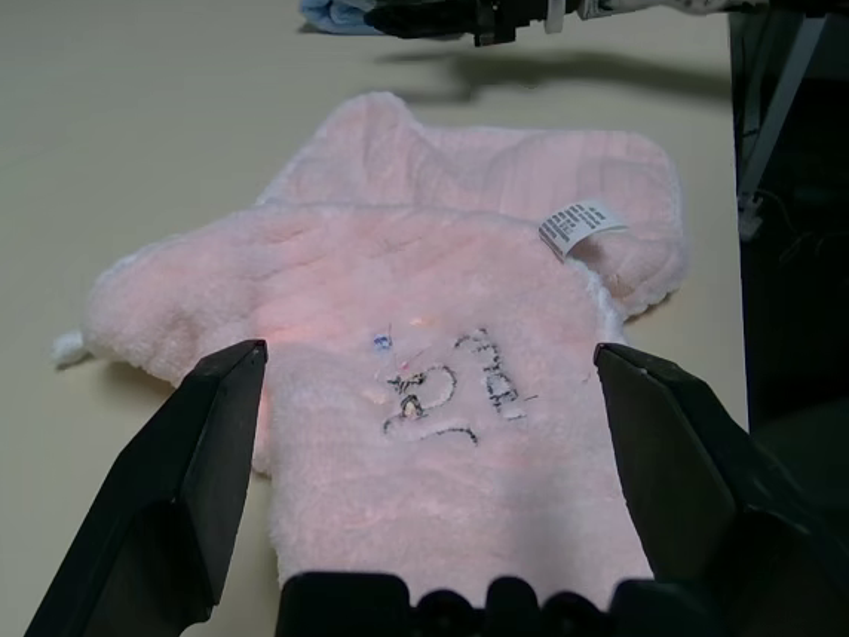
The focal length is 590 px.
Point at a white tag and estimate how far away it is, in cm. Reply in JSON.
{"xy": [578, 224], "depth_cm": 20.9}
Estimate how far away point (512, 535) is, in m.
0.149
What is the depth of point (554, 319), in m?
0.197
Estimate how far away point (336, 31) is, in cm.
54.1
